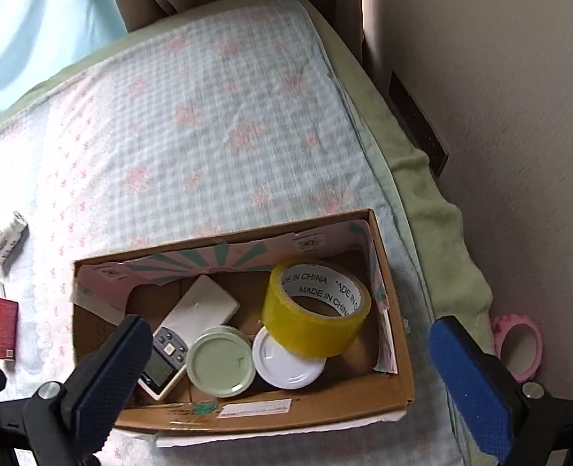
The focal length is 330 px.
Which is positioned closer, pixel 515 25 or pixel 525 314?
pixel 515 25

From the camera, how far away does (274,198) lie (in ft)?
1.258

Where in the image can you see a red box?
(3, 326)

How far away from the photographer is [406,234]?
344 millimetres

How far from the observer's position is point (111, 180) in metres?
0.429

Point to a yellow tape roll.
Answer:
(315, 313)

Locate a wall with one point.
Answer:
(556,74)

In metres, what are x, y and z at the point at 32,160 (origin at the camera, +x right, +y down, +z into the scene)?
(-0.482, -0.133, 0.479)

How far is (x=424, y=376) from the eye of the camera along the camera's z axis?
0.294 meters

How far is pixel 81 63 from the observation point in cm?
55.4

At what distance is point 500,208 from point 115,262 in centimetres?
51.9

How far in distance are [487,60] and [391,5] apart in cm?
29.3

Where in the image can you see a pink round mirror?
(521, 350)

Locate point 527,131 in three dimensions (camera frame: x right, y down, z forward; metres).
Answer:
(0.303, -0.125, 0.319)

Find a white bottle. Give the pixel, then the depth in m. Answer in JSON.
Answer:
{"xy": [6, 239], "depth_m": 0.401}

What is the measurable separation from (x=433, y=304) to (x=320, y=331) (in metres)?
0.146

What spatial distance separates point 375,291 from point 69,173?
0.486 metres

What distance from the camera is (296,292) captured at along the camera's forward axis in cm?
31.0

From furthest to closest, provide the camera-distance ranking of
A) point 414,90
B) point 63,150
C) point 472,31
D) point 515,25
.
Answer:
point 414,90 > point 63,150 > point 472,31 > point 515,25

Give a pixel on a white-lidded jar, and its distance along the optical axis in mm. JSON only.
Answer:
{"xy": [285, 358], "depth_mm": 276}

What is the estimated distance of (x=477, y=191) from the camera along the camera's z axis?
18.98 inches

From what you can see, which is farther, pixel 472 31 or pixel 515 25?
pixel 472 31

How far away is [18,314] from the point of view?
0.387 metres
